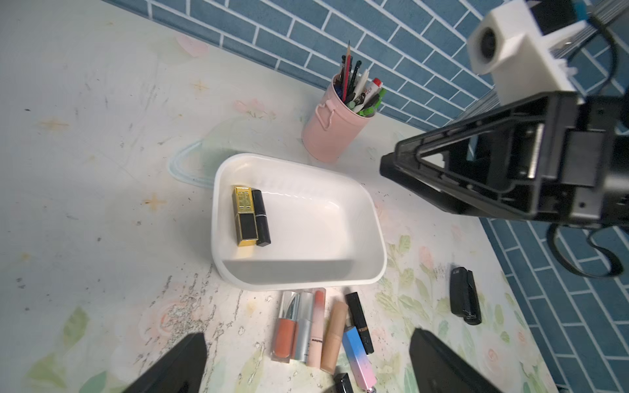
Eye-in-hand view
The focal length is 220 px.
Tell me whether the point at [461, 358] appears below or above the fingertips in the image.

Below.

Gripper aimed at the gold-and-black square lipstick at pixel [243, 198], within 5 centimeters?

no

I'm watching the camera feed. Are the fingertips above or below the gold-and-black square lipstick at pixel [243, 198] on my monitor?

Below.

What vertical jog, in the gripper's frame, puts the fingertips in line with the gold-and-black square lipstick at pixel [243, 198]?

Down by 1.4 inches.

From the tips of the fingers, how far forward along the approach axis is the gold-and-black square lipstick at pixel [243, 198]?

Approx. 8.5 inches.

